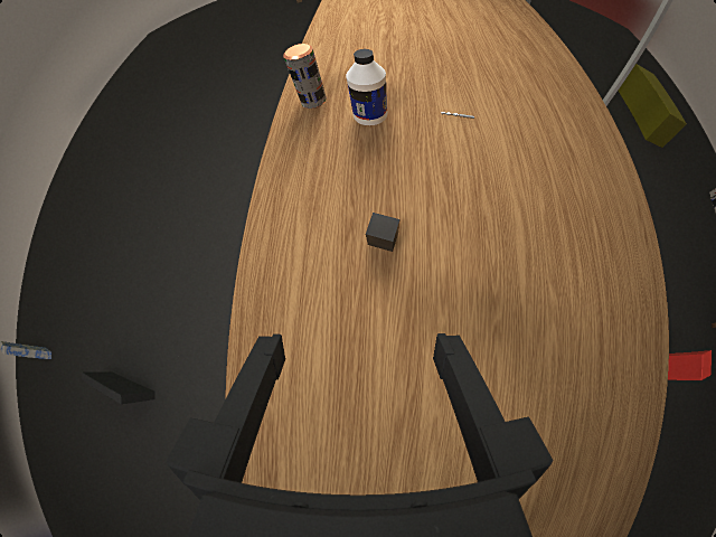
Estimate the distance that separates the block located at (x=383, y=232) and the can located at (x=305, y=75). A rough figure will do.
Estimated: 13in.
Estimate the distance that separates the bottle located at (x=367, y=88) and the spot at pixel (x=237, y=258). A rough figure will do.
Estimated: 44in.
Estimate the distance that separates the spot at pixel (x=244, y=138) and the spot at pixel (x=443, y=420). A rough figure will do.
Estimated: 69in.
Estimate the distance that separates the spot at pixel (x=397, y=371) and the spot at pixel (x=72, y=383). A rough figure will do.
Estimated: 102in.
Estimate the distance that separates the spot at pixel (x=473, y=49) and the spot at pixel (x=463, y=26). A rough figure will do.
Estimated: 6in.
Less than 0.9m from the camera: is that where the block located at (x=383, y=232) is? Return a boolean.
true
